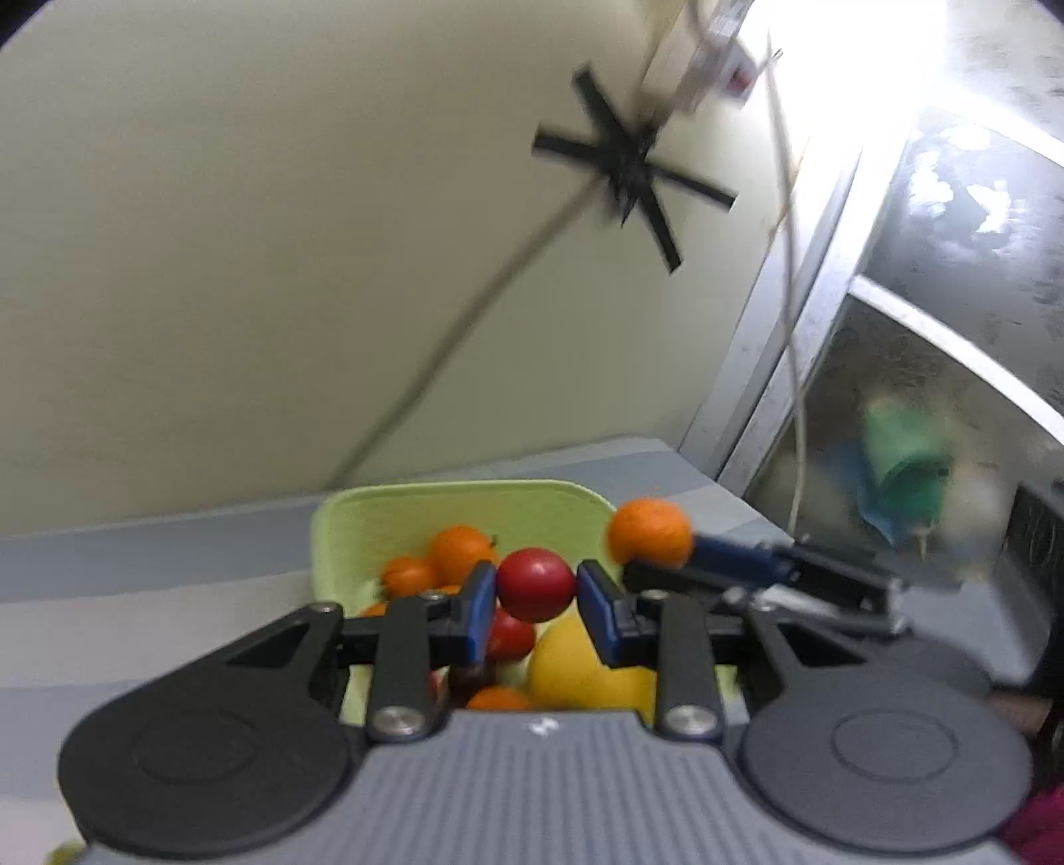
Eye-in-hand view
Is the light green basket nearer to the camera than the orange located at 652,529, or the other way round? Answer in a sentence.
Of the two, the orange located at 652,529 and the light green basket, the one nearest the camera is the orange.

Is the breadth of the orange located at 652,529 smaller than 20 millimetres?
no

